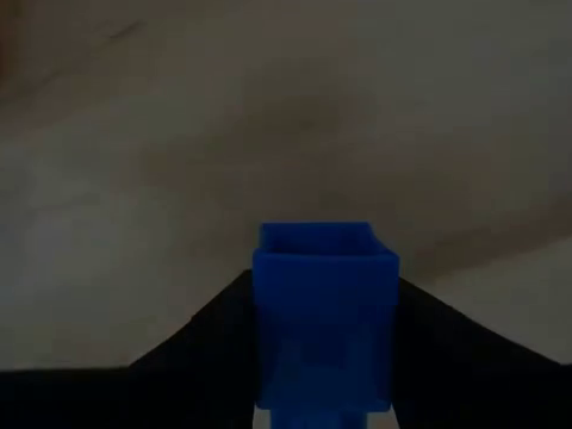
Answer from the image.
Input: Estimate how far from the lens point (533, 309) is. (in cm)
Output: 13.8 cm.
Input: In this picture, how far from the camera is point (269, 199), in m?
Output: 0.126 m or so.
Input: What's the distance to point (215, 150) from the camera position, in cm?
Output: Depth: 12.2 cm.
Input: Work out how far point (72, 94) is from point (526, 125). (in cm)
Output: Looks like 14.1 cm.
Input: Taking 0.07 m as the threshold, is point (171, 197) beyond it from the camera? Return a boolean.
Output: true
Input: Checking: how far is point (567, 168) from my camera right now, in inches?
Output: 4.9 in or so.
